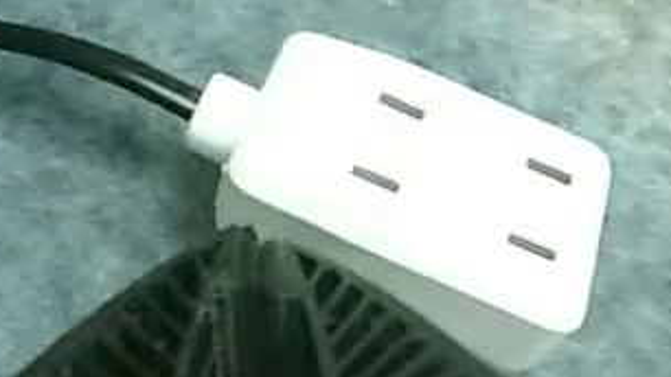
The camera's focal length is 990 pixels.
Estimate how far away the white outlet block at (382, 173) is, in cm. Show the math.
Actual span ≈ 5.7 cm
Edge pixels: (209, 87), (591, 278)
Apparent span = √((591 - 209)² + (278 - 87)²) = 427 px
Depth = focal length · actual span / apparent span = 990 · 5.7 / 427 = 13.2 cm
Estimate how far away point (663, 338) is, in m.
0.152
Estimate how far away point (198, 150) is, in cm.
13.8
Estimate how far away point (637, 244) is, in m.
0.152
